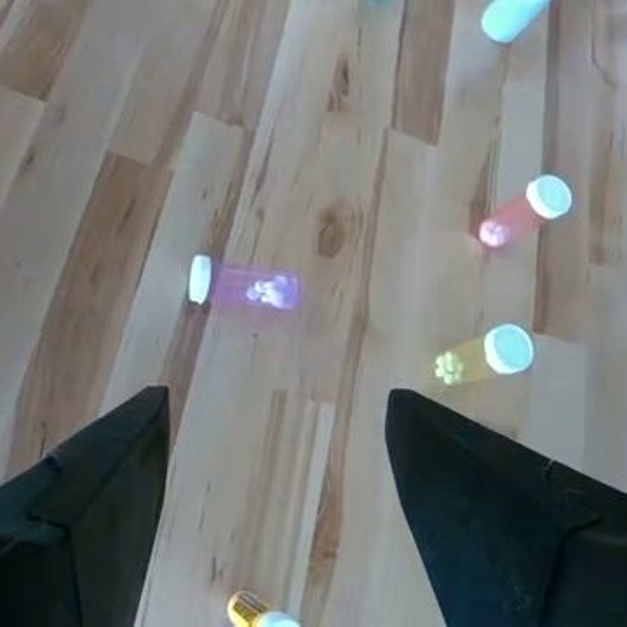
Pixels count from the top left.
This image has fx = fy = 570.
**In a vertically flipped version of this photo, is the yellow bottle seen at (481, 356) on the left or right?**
right

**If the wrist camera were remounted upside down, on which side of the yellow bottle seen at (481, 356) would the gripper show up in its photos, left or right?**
right

